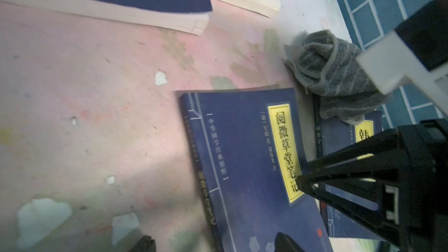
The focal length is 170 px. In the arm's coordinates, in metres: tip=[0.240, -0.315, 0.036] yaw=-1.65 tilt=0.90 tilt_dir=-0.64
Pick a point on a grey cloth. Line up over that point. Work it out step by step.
Grey cloth: pixel (334, 74)
Going straight down, the gripper lands at: (197, 230)
Error right in the image ~ 0.164 m
Error up in the image ~ 0.151 m
Image right, in the arm's axes = (cos(yaw), sin(yaw)) = (cos(-1.65), sin(-1.65)) = (-0.079, -0.997)
Image up, in the arm's axes = (-sin(yaw), cos(yaw)) = (0.997, -0.079)
Move = error right * image right + error up * image up = 0.164 * (-0.079, -0.997) + 0.151 * (0.997, -0.079) = (0.138, -0.175) m
Goal = tip + move = (0.240, -0.315) + (0.138, -0.175) = (0.378, -0.490) m
Distance to move = sqrt(0.138**2 + (-0.175)**2) = 0.223 m
Lined up before the move (within 0.02 m)? 0.223 >= 0.02, so no
